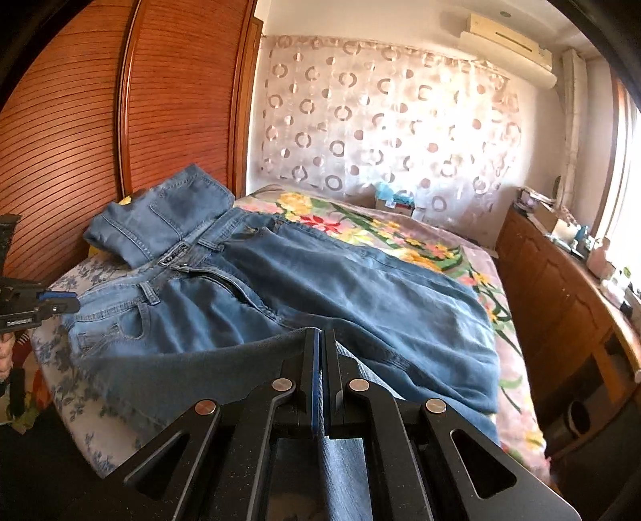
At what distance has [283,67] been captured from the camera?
1620 mm

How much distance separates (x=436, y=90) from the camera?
1386 mm

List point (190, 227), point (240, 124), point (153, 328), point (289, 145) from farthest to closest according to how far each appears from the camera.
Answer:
1. point (289, 145)
2. point (240, 124)
3. point (190, 227)
4. point (153, 328)

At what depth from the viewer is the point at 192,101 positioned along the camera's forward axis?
813mm

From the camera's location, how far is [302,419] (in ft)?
0.218

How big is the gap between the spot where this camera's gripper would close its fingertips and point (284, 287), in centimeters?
14.1

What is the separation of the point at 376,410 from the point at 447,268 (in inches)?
36.99

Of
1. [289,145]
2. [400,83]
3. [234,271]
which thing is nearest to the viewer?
[234,271]

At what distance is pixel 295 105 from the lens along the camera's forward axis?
1773 mm

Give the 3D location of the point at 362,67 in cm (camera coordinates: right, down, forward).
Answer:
(36.4, -165.4, 146.5)

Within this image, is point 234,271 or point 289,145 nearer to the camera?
point 234,271

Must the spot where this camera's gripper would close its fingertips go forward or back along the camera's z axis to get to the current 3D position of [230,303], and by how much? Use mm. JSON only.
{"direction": "forward", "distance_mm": 110}

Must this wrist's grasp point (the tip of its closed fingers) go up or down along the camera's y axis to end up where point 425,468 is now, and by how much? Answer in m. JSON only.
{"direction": "down", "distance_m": 0.019}

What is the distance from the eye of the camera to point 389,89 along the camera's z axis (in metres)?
1.503

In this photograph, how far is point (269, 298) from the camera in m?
0.260

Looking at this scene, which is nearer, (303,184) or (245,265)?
(245,265)

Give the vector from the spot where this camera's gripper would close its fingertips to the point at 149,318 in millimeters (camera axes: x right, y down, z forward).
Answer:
(-169, 4, 85)

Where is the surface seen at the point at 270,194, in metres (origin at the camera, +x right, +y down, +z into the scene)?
(-0.229, -0.422, 1.225)

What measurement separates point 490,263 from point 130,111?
1.630 meters

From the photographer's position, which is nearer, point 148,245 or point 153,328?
point 153,328

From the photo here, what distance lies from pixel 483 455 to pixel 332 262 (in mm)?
258

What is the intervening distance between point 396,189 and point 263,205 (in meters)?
1.248

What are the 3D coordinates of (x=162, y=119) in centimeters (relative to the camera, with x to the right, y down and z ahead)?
(-59.5, -61.5, 71.4)

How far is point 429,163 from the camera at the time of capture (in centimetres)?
168.4

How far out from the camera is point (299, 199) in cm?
122.8

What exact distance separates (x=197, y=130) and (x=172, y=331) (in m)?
1.093

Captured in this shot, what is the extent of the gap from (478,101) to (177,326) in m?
2.233
